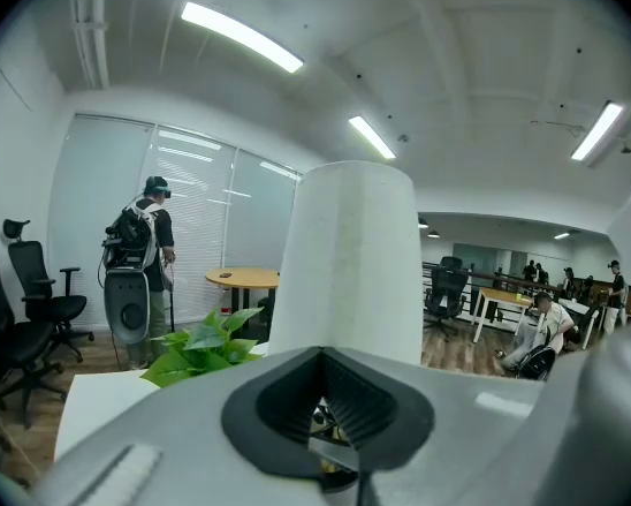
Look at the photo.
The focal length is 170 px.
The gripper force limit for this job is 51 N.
closest to cam between the green plant seen at [196, 345] and the point at [460, 291]?

The green plant seen at [196, 345]

I'm trying to figure out if the point at [234, 191] or the point at [306, 126] is closer to the camera. Which?

The point at [234, 191]

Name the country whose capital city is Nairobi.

Kenya

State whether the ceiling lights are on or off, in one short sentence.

The ceiling lights are on.

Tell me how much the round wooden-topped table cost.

I can't tell the table's price from a photo.

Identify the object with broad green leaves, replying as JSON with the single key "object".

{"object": "plant"}

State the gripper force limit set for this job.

51 N

Can you tell how far the point at [196, 175] is from the camera? Round it. Say it as you would aloud.

Six feet

